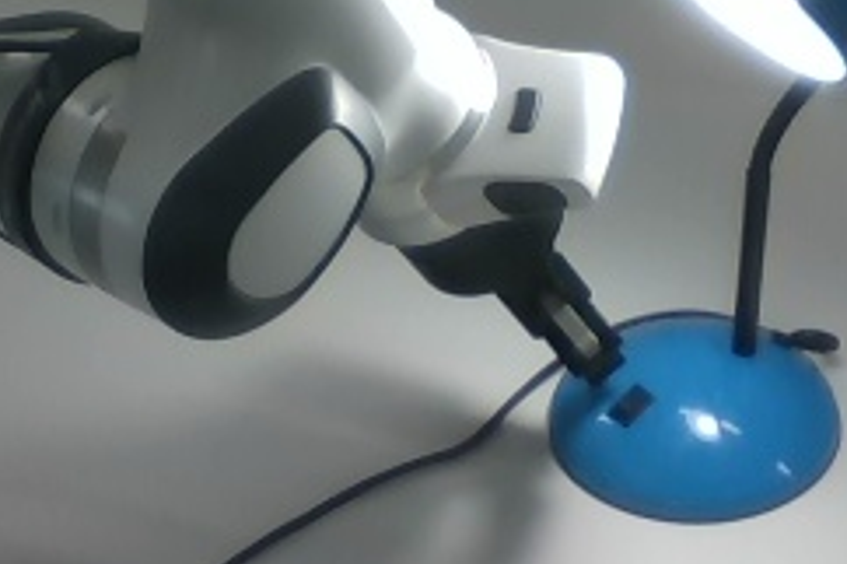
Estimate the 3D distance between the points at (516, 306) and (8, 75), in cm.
26.1
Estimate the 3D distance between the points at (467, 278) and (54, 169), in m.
0.202
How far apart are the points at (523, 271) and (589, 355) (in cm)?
5.0
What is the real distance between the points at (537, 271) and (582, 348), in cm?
4.2
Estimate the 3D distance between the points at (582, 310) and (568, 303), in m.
0.045
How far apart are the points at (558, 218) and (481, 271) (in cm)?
4.2
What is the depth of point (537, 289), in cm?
92.1
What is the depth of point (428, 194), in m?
0.852
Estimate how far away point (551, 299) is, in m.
0.928
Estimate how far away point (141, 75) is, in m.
0.787
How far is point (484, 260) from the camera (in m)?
0.900
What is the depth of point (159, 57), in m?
0.782
